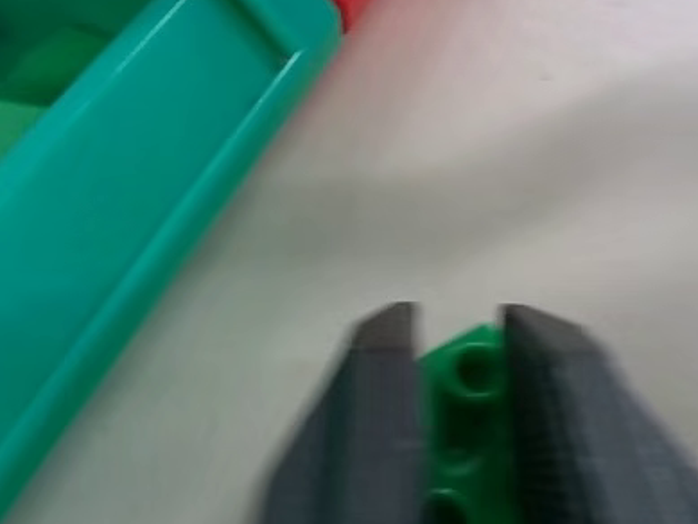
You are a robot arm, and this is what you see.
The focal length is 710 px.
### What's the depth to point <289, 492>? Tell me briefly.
Roughly 6.8 cm from the viewpoint.

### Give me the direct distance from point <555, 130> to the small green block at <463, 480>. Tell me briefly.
About 7.3 cm.

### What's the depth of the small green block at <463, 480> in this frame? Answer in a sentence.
Its depth is about 8.7 cm.

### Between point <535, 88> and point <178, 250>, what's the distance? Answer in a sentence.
I'd say 7.7 cm.

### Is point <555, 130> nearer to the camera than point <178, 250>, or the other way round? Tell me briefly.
Looks like point <178, 250>.

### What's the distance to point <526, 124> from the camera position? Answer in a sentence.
The depth is 13.3 cm.

